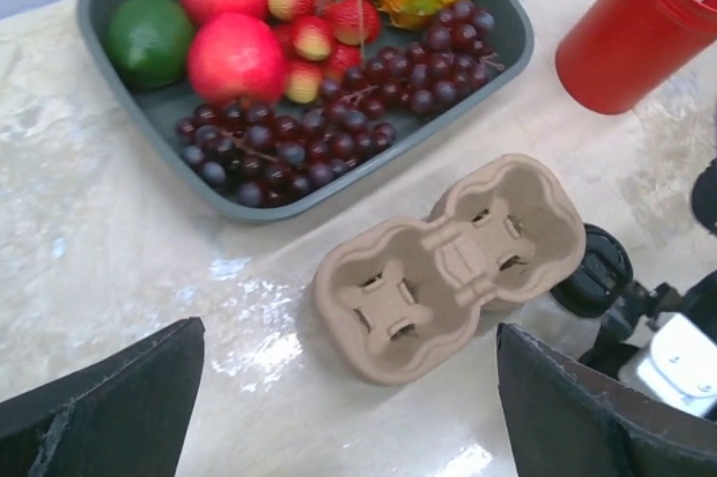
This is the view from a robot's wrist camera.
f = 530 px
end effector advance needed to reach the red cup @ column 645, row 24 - 14.3 inches
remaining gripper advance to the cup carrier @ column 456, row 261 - 6.4 inches
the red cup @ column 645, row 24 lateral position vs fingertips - right 9.7 inches
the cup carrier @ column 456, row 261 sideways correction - right 2.6 inches
